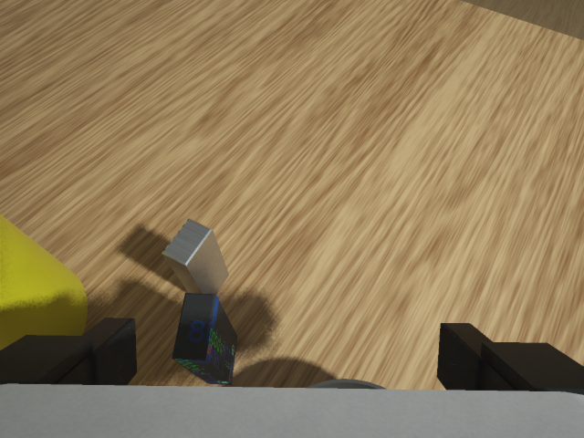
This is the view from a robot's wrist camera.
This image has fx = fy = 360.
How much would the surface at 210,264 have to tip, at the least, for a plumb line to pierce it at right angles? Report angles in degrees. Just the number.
90
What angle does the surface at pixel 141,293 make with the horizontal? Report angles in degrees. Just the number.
0
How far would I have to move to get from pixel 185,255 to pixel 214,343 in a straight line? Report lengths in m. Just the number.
0.047
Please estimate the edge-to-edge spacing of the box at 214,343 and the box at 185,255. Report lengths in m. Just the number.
0.020
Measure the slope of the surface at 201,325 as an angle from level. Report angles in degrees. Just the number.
0
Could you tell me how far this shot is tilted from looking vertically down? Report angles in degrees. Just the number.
31
